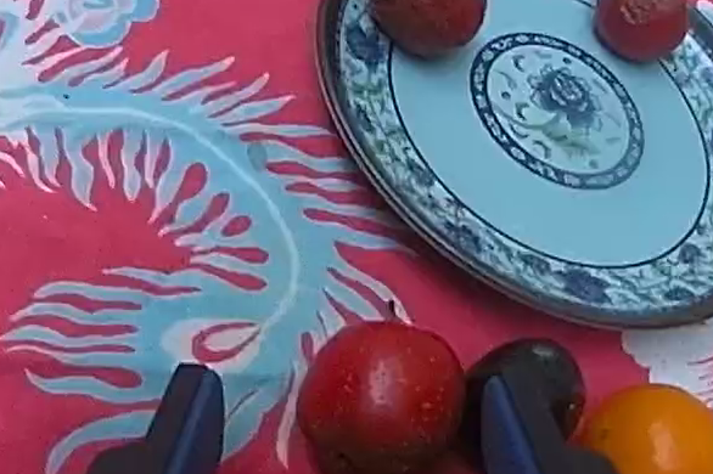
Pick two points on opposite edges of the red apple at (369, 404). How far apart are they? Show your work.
True size ≈ 3.0 cm
Opposite edges: (297, 404), (462, 404)
Size in pixels = 462 - 297 = 165 px
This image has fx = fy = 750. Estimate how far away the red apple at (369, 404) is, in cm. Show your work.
Depth = focal length · true size / size in pixels = 750 · 3.0 / 165 = 13.6 cm
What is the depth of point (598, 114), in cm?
21.0
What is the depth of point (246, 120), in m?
0.183
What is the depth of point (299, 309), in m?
0.160
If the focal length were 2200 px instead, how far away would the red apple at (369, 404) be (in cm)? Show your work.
Depth = focal length · true size / size in pixels = 2200 · 3.0 / 165 = 40.0 cm
